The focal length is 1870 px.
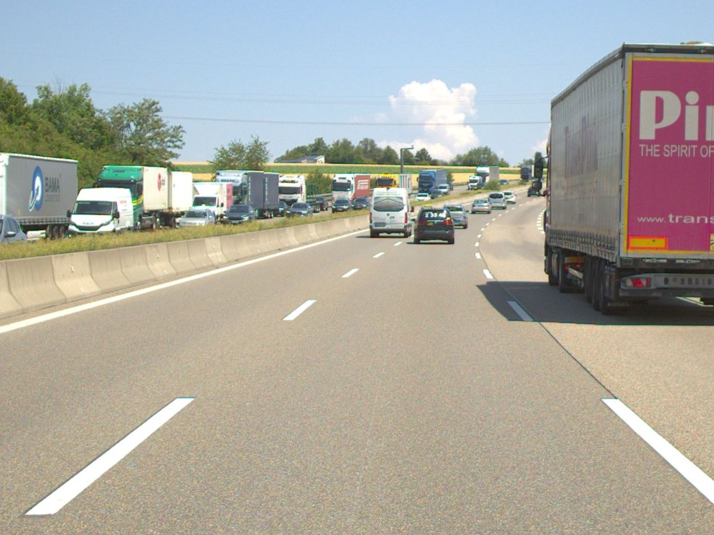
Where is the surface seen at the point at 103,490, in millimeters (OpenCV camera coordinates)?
(-1422, 1243, 10524)

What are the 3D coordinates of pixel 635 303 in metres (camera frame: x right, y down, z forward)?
(4.17, 0.54, 27.80)

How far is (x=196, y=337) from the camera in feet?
76.7

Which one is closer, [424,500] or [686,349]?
[424,500]

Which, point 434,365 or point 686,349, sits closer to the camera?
point 434,365

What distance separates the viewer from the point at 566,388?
16868 mm

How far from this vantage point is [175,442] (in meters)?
12.9

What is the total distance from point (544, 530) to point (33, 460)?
391 centimetres

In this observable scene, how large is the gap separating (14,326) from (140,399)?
978 centimetres

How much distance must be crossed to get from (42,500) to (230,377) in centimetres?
767

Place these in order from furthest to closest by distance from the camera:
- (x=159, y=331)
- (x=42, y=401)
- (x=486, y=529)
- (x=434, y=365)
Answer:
(x=159, y=331), (x=434, y=365), (x=42, y=401), (x=486, y=529)

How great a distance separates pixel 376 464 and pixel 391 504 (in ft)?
5.98

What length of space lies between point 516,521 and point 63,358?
11122 mm

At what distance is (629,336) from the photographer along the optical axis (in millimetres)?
24178

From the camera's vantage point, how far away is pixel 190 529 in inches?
363

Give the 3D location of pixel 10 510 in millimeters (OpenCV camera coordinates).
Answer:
(-1798, 1256, 9779)

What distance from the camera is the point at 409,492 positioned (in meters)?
10.5

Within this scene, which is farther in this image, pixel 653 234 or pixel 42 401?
pixel 653 234

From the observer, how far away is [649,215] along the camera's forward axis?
25.5 metres

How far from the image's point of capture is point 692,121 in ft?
83.5

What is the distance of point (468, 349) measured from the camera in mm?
21656

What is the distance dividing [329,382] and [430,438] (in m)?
4.38

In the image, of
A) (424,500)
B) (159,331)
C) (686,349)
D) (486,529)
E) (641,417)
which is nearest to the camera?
(486,529)
